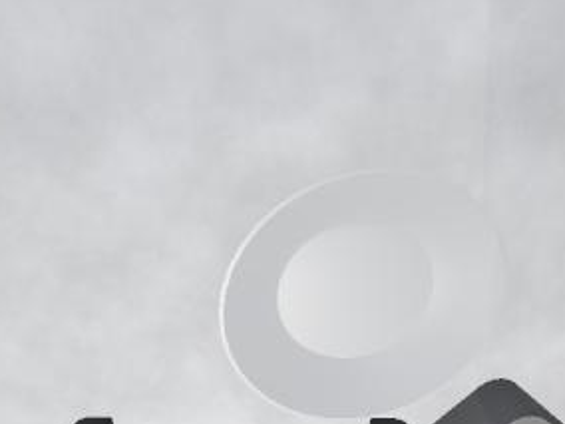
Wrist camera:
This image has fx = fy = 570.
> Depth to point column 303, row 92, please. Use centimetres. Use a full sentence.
Point column 303, row 92 appears at a camera distance of 33.9 centimetres.
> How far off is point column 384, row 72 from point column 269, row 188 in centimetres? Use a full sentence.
The Euclidean distance from point column 269, row 188 to point column 384, row 72 measures 9.4 centimetres.
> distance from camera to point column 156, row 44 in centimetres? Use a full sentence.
The distance from the camera to point column 156, row 44 is 31.5 centimetres.
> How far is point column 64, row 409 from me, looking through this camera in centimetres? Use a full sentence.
From where the picture was taken, point column 64, row 409 is about 39.3 centimetres away.
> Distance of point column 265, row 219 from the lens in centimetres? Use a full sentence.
The estimated depth of point column 265, row 219 from the camera is 33.7 centimetres.
